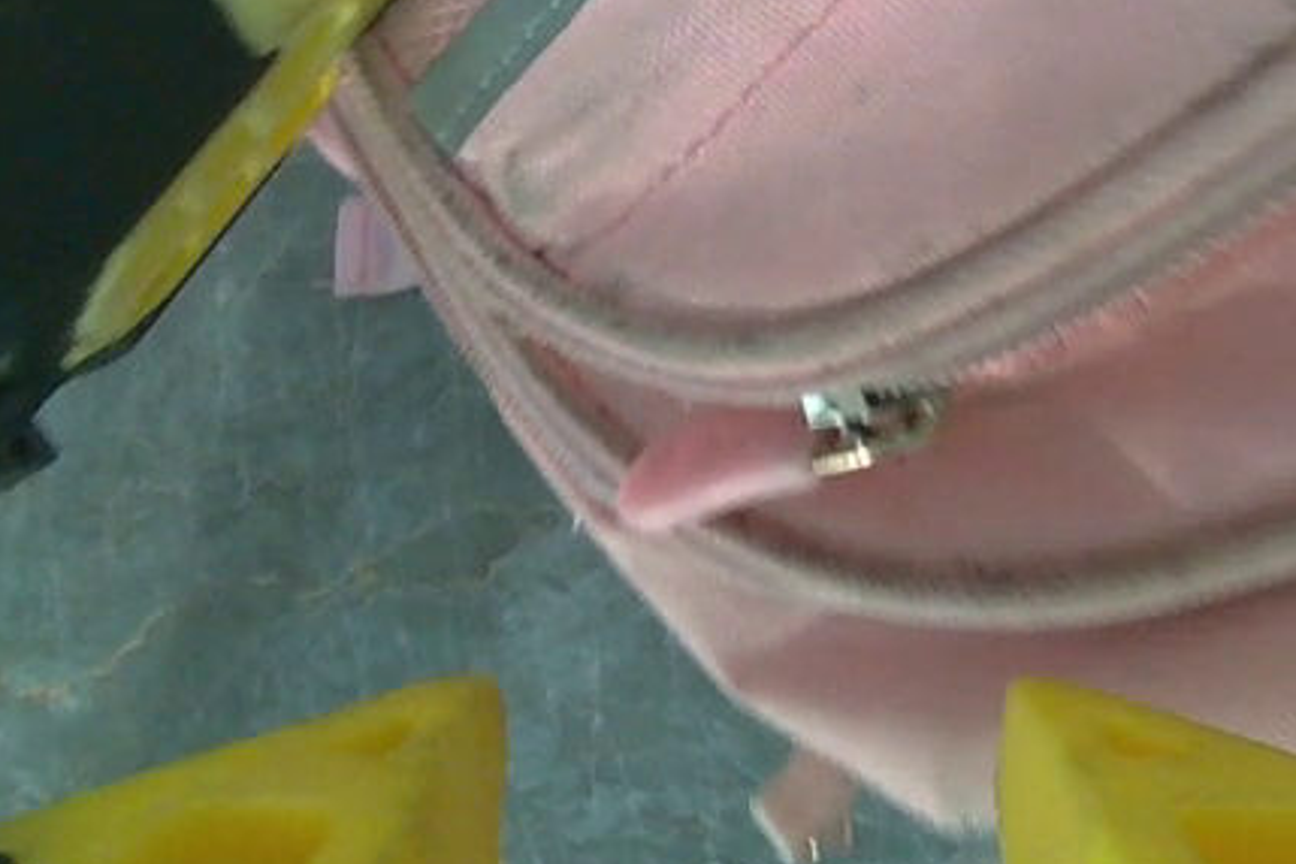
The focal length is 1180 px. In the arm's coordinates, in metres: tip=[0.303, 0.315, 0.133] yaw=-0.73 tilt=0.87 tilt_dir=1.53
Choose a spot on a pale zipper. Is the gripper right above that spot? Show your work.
Pale zipper: pixel (1225, 182)
Spot straight below the gripper: (1194, 623)
Gap right in the image ≈ 0.034 m
Gap up in the image ≈ 0.044 m
Image right, in the arm's axes = (cos(yaw), sin(yaw)) = (cos(-0.73), sin(-0.73)) = (0.745, -0.667)
Image up, in the arm's axes = (-sin(yaw), cos(yaw)) = (0.667, 0.745)
Move = gap right × image right + gap up × image up = 0.034 × (0.745, -0.667) + 0.044 × (0.667, 0.745) = (0.055, 0.010) m
Target = tip + move = (0.303, 0.315) + (0.055, 0.010) = (0.358, 0.325) m
Distance to move = √(0.055² + 0.010²) = 0.056 m
Lined up (within 0.02 m)? 0.056 ≥ 0.02, so no
